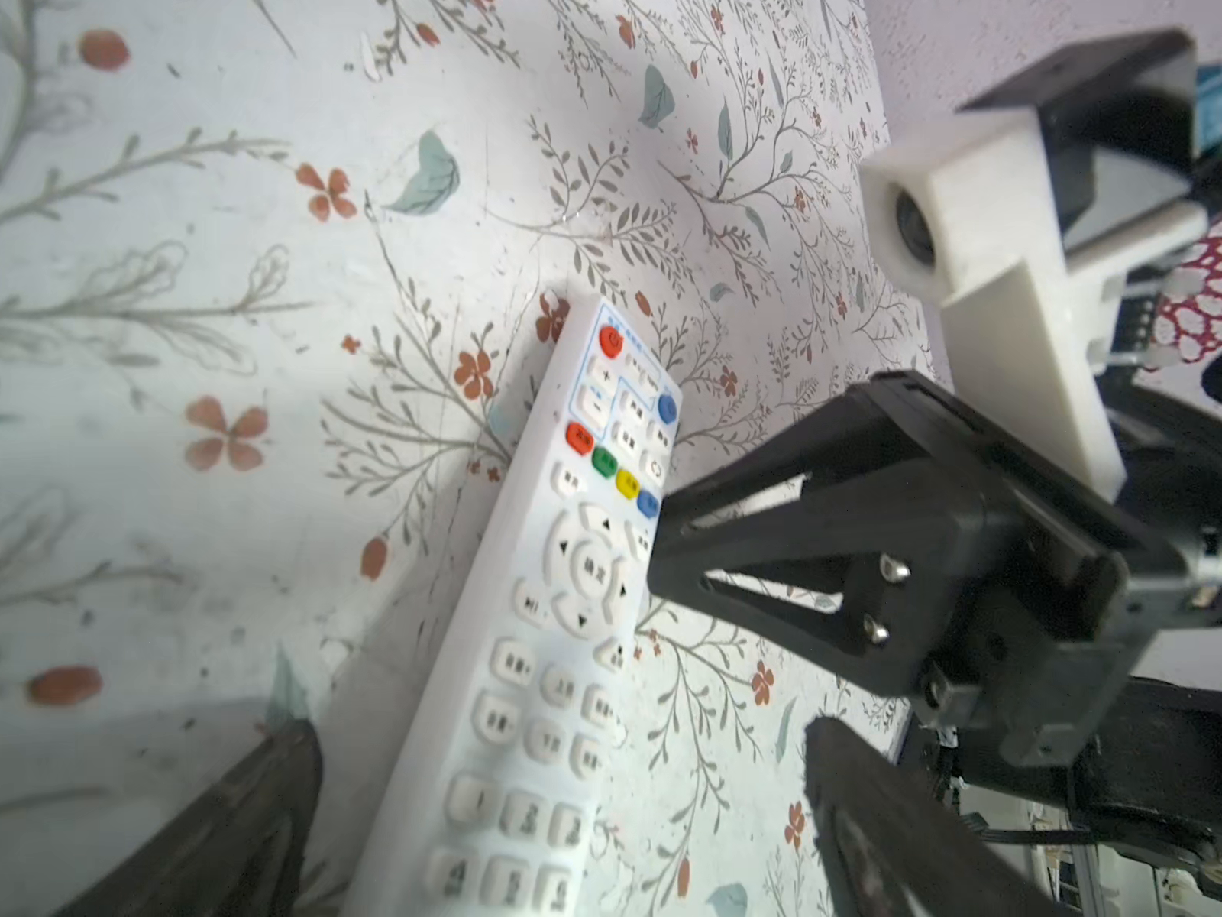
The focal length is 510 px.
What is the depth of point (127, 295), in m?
0.09
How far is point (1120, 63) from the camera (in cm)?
8.9
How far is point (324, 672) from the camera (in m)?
0.10
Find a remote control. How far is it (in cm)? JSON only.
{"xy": [483, 829], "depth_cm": 9.7}
